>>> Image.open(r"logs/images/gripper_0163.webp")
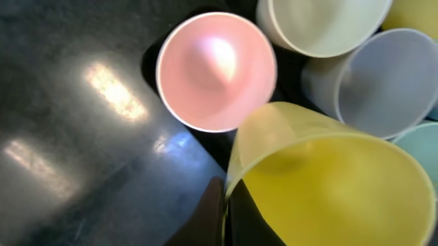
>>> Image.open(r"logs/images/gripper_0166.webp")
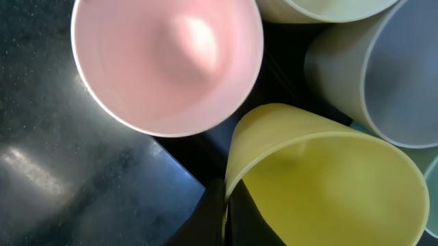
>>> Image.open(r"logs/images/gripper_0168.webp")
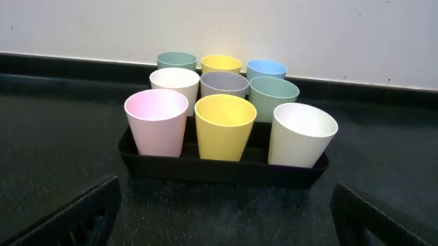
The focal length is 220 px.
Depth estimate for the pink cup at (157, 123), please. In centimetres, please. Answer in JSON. {"answer_cm": 24.0}
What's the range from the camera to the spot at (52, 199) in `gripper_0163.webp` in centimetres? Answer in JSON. {"answer_cm": 24.8}
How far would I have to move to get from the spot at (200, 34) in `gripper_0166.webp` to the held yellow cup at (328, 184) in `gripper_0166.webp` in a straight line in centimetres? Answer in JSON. {"answer_cm": 12.7}
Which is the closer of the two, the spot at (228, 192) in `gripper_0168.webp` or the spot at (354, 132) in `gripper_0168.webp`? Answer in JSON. {"answer": "spot at (228, 192) in `gripper_0168.webp`"}
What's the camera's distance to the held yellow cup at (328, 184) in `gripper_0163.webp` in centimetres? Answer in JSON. {"answer_cm": 13.0}
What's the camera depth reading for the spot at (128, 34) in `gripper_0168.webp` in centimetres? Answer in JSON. {"answer_cm": 44.4}
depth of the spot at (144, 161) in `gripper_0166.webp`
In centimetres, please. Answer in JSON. {"answer_cm": 19.3}
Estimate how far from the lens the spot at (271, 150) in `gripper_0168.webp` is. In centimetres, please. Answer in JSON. {"answer_cm": 27.8}
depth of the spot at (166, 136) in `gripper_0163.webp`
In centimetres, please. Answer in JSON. {"answer_cm": 23.9}
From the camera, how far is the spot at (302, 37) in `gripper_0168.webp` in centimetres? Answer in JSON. {"answer_cm": 44.2}
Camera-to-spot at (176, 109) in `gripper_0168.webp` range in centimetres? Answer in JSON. {"answer_cm": 29.5}
